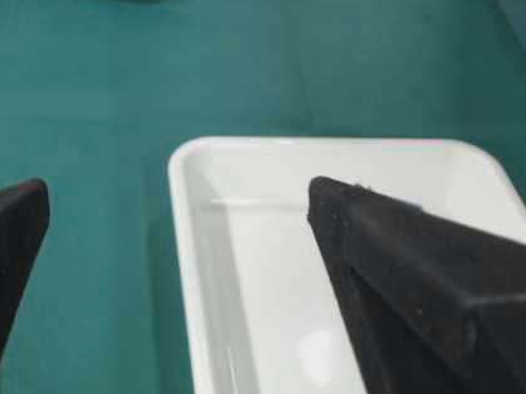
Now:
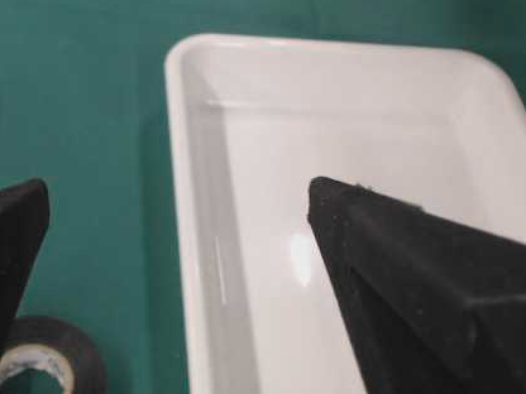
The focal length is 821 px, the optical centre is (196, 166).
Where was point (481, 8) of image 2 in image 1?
[469, 100]
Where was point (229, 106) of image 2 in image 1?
[231, 204]
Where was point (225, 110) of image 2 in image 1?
[228, 208]
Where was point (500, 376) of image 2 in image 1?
on the gripper
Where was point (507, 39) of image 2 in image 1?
[497, 128]
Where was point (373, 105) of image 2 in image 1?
hidden
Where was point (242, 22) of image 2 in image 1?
[240, 125]
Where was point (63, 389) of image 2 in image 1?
out of view
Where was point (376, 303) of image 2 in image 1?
on the gripper
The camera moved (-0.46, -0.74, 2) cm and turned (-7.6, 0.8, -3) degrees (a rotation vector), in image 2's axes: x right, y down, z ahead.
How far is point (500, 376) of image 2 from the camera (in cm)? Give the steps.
In image 1: it moves with the camera, so can't triangulate
Estimated depth ~ 8.1 cm
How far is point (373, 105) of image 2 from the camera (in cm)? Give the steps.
In image 1: hidden, so can't triangulate
Estimated depth ~ 52.6 cm
